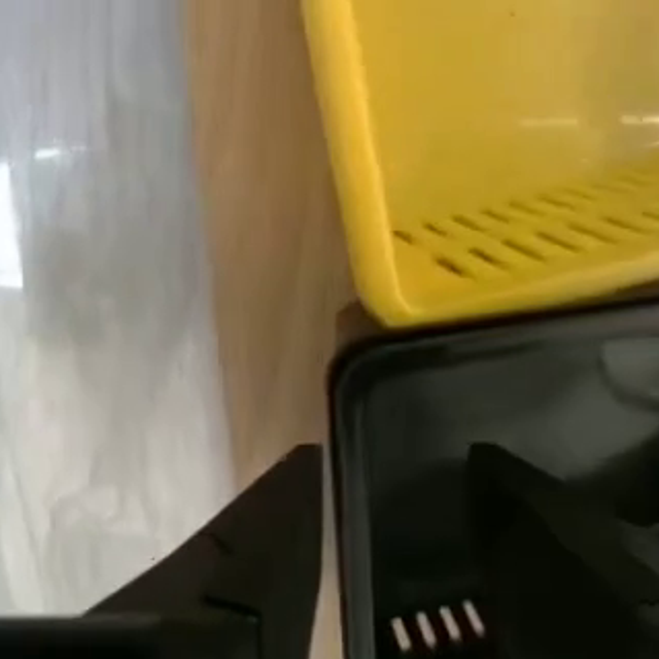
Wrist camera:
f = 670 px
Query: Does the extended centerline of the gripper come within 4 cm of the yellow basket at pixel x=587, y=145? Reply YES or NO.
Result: NO
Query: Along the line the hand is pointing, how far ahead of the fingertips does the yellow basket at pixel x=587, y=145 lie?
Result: 11.7 cm
